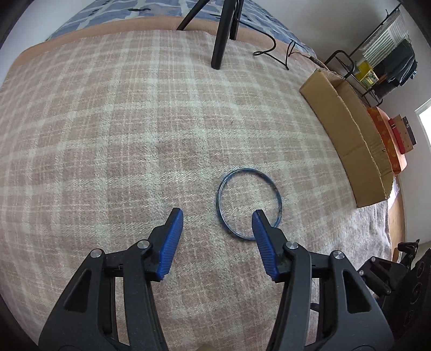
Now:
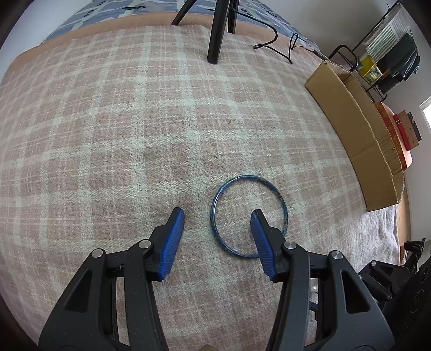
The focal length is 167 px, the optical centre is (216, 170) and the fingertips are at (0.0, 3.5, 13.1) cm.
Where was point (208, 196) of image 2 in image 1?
[213, 185]
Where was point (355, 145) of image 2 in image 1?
[345, 146]
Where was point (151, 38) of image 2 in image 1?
[159, 42]
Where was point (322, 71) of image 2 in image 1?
[316, 77]
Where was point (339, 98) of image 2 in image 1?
[331, 103]
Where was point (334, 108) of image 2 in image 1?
[325, 112]
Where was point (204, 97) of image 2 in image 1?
[209, 100]
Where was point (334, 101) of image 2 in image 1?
[326, 106]
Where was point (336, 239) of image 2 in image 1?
[327, 230]
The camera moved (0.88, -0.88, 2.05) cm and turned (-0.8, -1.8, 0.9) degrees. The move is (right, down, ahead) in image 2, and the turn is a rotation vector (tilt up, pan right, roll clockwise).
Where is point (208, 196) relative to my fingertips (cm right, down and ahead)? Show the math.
Same point in image 1: (213, 185)
Lens distortion: small
Corrected for the turn = (213, 185) rotated by (0.8, 1.8, -0.9) degrees = (218, 183)
Shift in y = 183 - 196 = -13 px
Pixels from centre = 183 - 170 = 13 px
Depth = (focal length * move down - pixels from centre * move ahead) / shift = (167 * (-0.88) - 13 * 2.05) / (-13) = (-146.96 - 26.65) / (-13) = -173.61 / (-13) = 13.4 cm
Right of the camera = (x - centre x) * depth / focal length = (208 - 216) * 13.4 / 167 = -0.6 cm
Down from the camera = (y - centre y) * depth / focal length = (196 - 170) * 13.4 / 167 = 2.1 cm
Offset = (right, down, depth) - fingertips = (-0.6, 2.1, 13.4) - (0.0, 3.5, 13.1) = (-0.6, -1.4, 0.3) cm
Between the fingers? maybe
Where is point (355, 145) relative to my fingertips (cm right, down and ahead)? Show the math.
Same point in image 1: (345, 146)
Lens distortion: too large to triangulate
Depth: about 18.4 cm
Right of the camera: about 21.1 cm
Down from the camera: about -3.7 cm
Offset = (right, down, depth) - fingertips = (21.1, -3.7, 18.4) - (0.0, 3.5, 13.1) = (21.1, -7.2, 5.3) cm
Between the fingers? no
